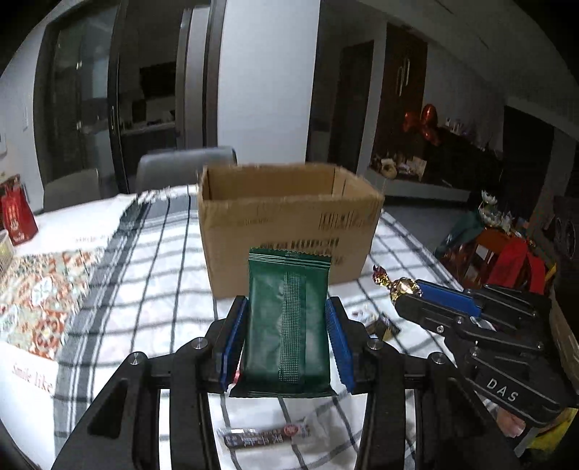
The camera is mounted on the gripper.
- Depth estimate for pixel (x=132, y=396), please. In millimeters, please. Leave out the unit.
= 46
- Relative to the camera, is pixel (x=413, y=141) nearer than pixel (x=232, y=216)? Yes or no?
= no
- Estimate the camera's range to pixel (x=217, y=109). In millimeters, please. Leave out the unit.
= 1114
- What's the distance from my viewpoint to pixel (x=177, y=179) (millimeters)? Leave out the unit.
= 657
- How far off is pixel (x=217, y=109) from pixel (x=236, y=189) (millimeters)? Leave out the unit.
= 1108
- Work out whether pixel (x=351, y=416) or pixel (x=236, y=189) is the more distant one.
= pixel (x=236, y=189)
